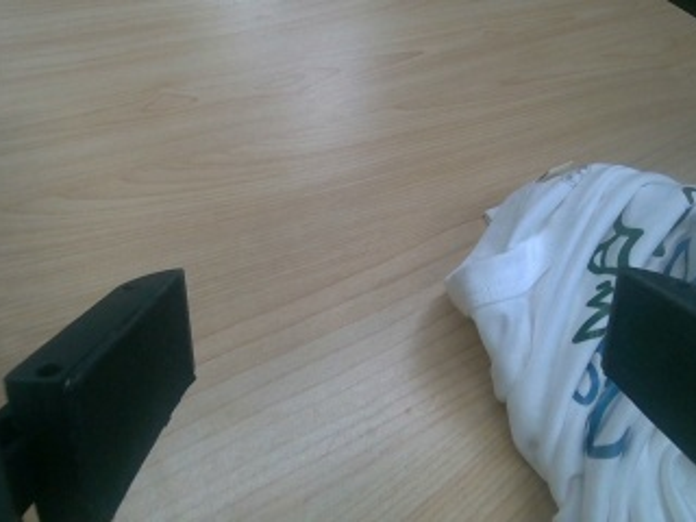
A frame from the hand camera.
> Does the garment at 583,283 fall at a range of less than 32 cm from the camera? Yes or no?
Yes.
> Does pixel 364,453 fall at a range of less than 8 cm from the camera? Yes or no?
No.
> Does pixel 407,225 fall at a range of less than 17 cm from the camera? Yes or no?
No.
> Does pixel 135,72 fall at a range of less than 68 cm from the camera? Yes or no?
Yes.
